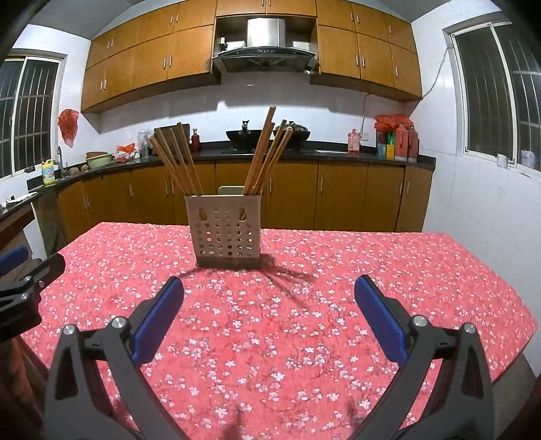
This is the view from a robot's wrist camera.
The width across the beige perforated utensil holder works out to 12.8 cm.
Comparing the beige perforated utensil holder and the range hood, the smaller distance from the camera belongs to the beige perforated utensil holder.
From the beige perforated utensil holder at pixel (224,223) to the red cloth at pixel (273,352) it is 22.2 cm.
